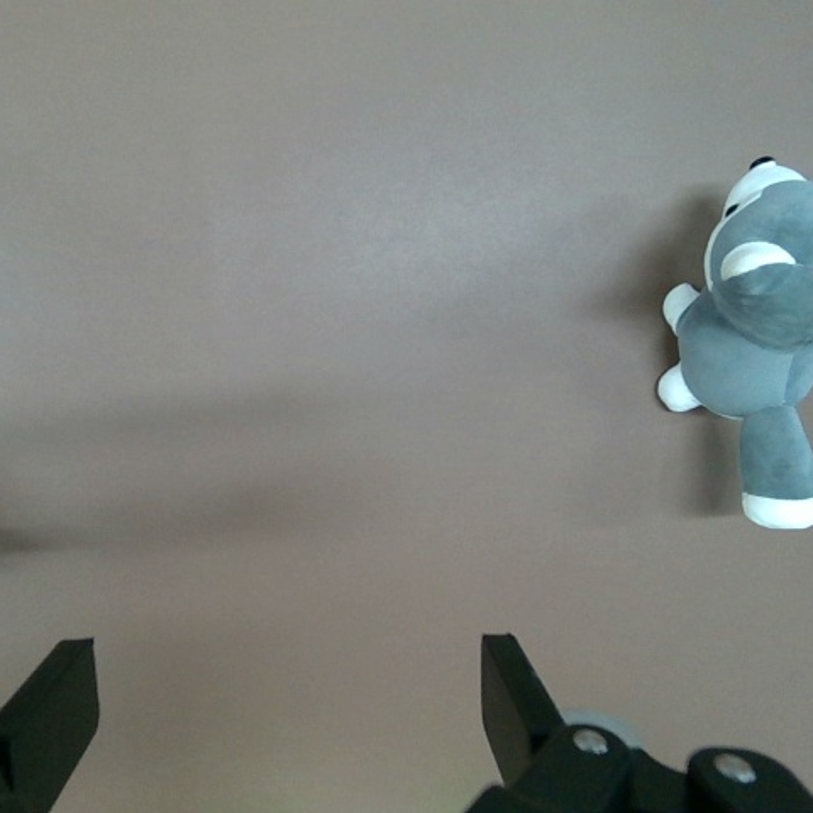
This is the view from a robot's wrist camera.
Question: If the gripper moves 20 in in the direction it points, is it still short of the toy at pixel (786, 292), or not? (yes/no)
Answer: No

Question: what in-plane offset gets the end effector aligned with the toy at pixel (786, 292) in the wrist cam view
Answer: Right by 12.4 in and up by 4.2 in

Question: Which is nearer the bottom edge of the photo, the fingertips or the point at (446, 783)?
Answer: The point at (446, 783)

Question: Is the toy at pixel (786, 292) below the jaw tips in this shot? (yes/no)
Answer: No

